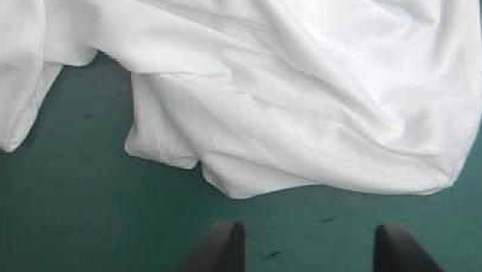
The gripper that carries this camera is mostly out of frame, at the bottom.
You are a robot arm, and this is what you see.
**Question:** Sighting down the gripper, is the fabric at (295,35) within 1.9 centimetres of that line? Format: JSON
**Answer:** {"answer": true}

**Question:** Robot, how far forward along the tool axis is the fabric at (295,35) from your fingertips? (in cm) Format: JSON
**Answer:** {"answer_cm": 18.1}

